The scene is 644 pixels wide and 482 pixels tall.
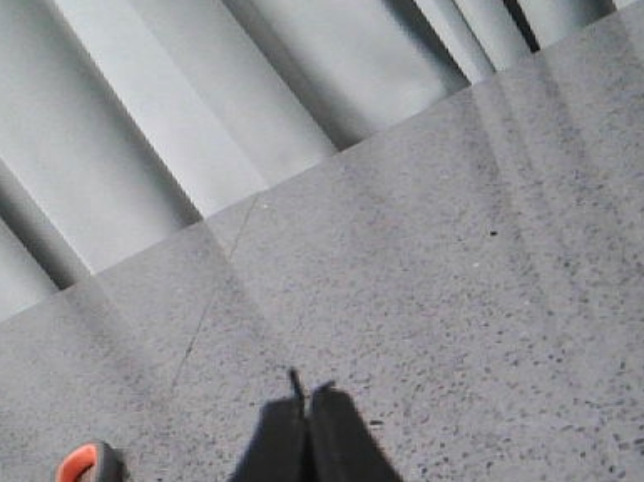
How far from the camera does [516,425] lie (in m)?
0.263

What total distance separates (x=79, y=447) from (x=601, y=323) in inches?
9.92

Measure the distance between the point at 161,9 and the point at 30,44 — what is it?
0.124 metres

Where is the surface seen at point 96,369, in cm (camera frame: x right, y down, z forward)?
(-14.3, 8.1, 51.7)

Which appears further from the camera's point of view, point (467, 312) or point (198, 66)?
point (198, 66)

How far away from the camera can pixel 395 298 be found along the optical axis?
38.4 cm

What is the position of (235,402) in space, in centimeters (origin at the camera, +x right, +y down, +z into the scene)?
(-4.0, 7.4, 37.8)

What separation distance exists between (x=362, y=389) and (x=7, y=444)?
0.861 feet

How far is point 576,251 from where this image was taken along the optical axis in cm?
33.3

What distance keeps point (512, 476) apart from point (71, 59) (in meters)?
0.549

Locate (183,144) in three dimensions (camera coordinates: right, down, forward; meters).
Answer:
(-0.115, -0.080, 0.678)

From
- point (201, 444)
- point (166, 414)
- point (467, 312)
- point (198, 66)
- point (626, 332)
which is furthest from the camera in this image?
point (198, 66)

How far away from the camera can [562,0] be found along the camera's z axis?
62.0 cm

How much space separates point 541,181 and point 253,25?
0.330 metres

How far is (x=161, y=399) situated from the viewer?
1.393 ft

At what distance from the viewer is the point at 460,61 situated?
630mm

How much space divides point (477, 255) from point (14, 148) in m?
0.460

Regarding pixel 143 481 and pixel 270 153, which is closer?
pixel 143 481

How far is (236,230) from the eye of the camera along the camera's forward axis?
2.005 ft

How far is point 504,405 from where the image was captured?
274 millimetres

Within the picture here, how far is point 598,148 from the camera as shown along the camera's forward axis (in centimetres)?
40.8

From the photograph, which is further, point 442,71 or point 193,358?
point 442,71

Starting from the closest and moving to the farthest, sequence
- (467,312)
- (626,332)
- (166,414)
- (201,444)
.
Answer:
(626,332) < (467,312) < (201,444) < (166,414)
